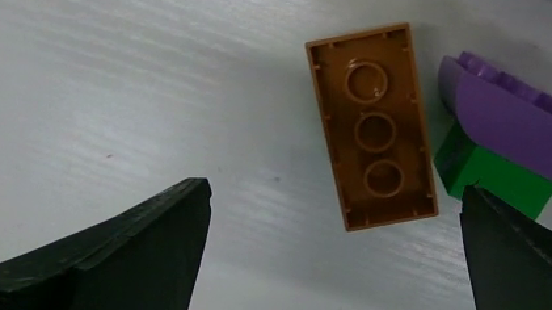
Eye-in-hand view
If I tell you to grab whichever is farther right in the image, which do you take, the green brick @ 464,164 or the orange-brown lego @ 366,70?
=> the green brick
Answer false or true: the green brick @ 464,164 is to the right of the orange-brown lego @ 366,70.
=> true
